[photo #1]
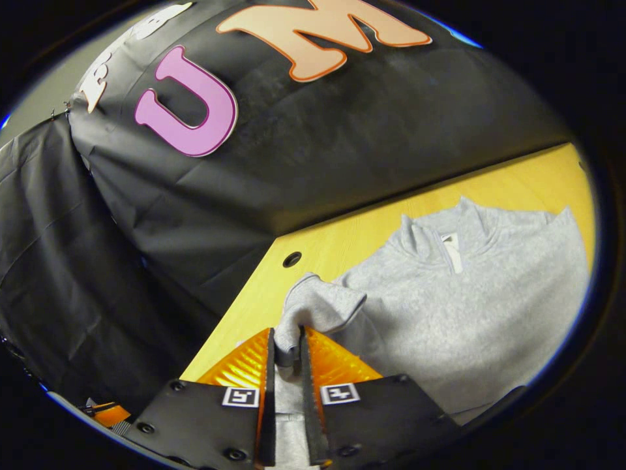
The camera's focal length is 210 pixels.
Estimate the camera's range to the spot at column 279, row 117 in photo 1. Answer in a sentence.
Looking through the camera, the spot at column 279, row 117 in photo 1 is about 13.9 inches away.
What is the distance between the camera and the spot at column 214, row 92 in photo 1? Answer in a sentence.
Along the camera's viewing axis, the spot at column 214, row 92 in photo 1 is 11.8 inches out.
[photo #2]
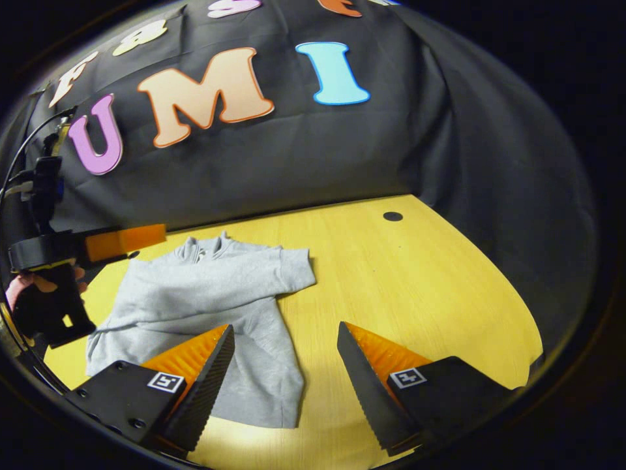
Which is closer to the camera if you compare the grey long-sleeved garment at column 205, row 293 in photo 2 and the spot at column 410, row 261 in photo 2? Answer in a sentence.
When the grey long-sleeved garment at column 205, row 293 in photo 2 and the spot at column 410, row 261 in photo 2 are compared by distance to the camera, the closer is the grey long-sleeved garment at column 205, row 293 in photo 2.
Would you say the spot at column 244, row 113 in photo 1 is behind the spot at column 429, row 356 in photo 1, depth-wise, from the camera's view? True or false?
true
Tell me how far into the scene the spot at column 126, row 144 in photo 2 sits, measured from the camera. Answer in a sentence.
The distance between the lens and the spot at column 126, row 144 in photo 2 is 15.6 inches.
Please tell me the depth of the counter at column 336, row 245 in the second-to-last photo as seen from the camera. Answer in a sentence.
The distance between the lens and the counter at column 336, row 245 in the second-to-last photo is 16.6 inches.
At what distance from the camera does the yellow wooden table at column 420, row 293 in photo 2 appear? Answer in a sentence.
The depth of the yellow wooden table at column 420, row 293 in photo 2 is 11.3 inches.
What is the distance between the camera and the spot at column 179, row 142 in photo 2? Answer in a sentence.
Along the camera's viewing axis, the spot at column 179, row 142 in photo 2 is 18.3 inches out.
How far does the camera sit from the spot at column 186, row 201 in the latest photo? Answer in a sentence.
From the look of it, the spot at column 186, row 201 in the latest photo is 22.3 inches from the camera.
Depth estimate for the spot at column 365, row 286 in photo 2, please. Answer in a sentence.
Looking through the camera, the spot at column 365, row 286 in photo 2 is about 12.8 inches away.
